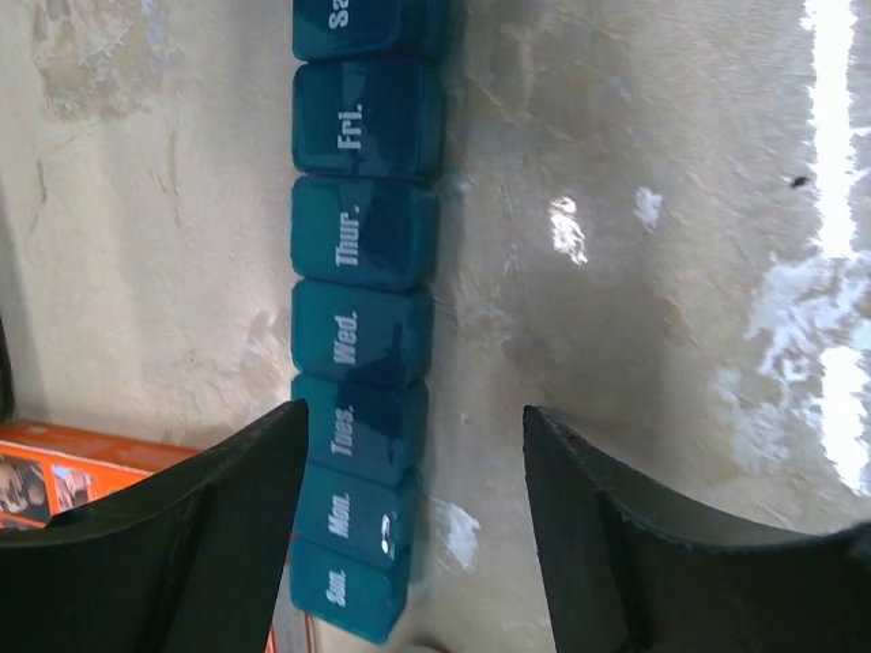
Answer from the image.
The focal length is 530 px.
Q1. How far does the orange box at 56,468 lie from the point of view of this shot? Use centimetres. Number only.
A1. 22.0

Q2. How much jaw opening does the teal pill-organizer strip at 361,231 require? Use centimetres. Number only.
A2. 2.8

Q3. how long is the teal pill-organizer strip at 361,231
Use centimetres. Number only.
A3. 4.2

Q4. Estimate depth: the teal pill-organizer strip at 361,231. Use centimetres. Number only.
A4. 14.2

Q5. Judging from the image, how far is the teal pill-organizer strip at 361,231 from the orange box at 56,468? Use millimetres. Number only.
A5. 182

